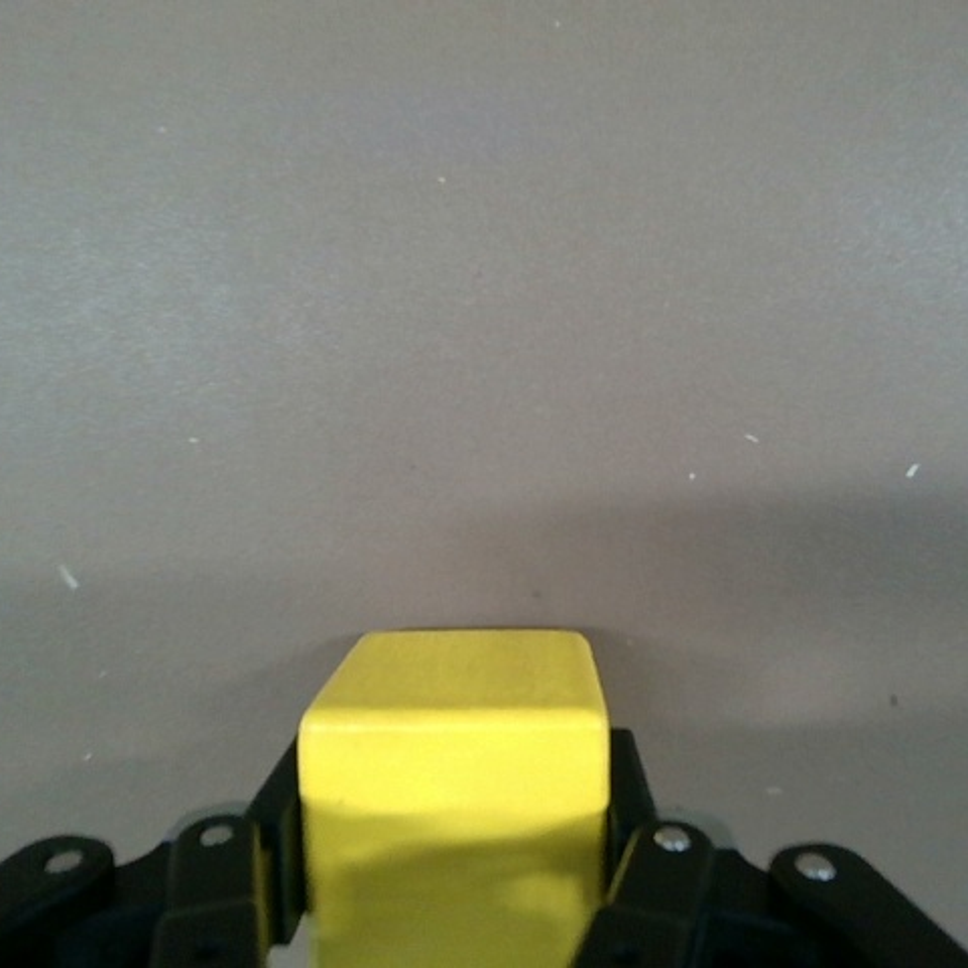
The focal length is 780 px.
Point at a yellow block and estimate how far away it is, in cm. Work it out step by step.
Pixel: (452, 747)
Opposite edges: (303, 799), (608, 799)
Size in the image = 608 - 303 = 305 px
Real size ~ 4.9 cm
Distance from the camera = focal length * real size / size in the image = 780 * 4.9 / 305 = 12.5 cm
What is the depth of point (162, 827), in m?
0.184
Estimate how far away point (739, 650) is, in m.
0.176
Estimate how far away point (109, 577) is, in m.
0.177
